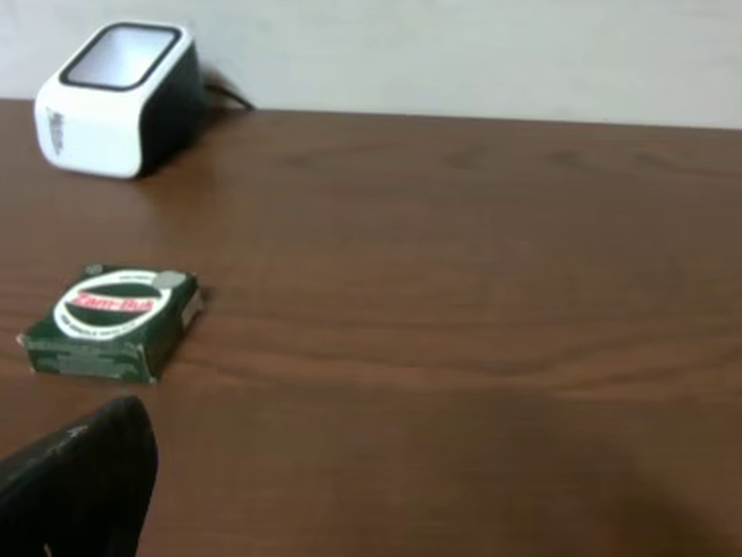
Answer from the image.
### Question for the scene: gripper goes 10 in ahead in its facing direction — is the green ointment box located at (111,328) still beyond it?
No

### What direction, left or right, puts the gripper in line with the green ointment box located at (111,328)?
Left

